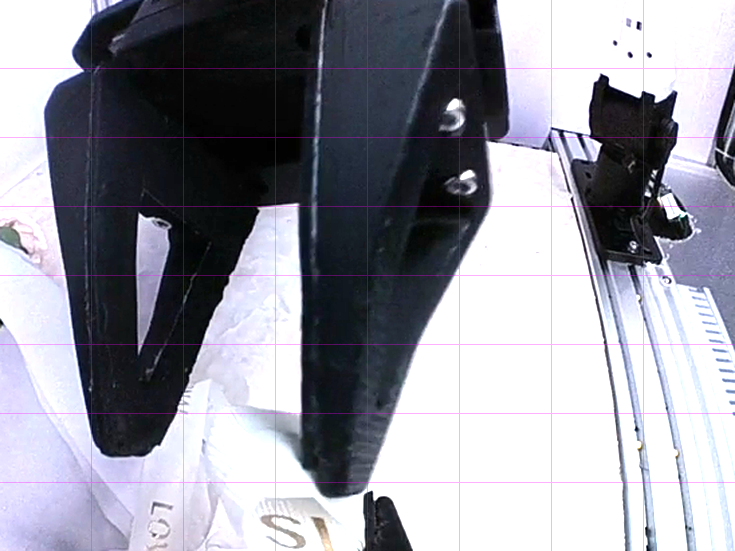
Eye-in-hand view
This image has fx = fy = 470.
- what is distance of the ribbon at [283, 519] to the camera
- 7.3 centimetres.
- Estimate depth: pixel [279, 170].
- 12.4 centimetres.
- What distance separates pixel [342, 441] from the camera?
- 6.9 centimetres.
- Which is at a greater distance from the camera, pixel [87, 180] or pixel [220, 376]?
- Pixel [220, 376].
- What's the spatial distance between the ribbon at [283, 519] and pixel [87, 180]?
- 7.0 centimetres.
